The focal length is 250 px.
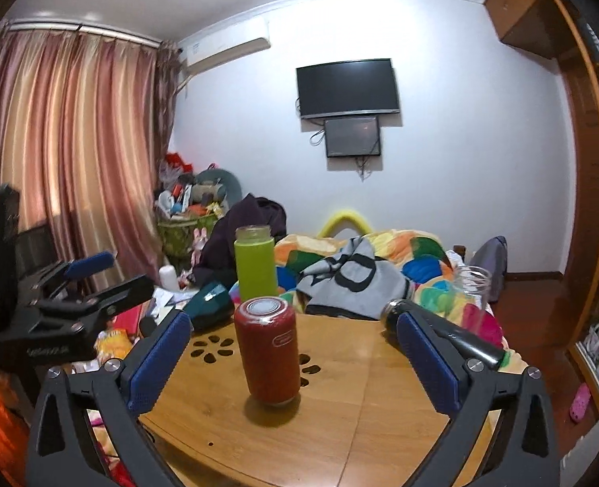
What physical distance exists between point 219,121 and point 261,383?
7.303ft

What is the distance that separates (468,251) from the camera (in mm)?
1603

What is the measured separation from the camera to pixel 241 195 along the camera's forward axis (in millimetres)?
1978

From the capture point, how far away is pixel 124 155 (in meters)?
1.506

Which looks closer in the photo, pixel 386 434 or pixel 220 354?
pixel 386 434

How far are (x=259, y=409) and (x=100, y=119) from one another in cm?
216.9

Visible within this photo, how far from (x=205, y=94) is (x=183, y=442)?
8.184ft

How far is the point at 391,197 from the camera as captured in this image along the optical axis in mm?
1707

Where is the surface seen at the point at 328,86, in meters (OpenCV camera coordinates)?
(0.221, -1.155, 1.538)

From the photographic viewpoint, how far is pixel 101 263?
0.616ft

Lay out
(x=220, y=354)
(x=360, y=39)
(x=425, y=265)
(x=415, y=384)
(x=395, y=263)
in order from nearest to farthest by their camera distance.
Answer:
1. (x=415, y=384)
2. (x=220, y=354)
3. (x=425, y=265)
4. (x=395, y=263)
5. (x=360, y=39)

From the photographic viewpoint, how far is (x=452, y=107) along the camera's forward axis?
1.338m

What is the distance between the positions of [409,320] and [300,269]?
32.72 inches

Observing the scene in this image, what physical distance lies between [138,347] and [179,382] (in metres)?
0.265

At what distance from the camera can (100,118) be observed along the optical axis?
1263 millimetres

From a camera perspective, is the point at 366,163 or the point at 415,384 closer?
the point at 415,384

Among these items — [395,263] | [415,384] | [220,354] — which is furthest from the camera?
[395,263]

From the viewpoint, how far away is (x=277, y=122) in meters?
1.800

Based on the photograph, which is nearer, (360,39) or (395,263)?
(395,263)

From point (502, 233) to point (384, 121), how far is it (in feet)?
4.217

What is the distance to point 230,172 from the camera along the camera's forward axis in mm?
2046

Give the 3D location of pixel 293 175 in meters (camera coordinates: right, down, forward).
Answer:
(-0.044, -0.534, 1.895)

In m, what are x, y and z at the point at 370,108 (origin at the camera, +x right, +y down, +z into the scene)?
(0.506, -0.954, 1.503)
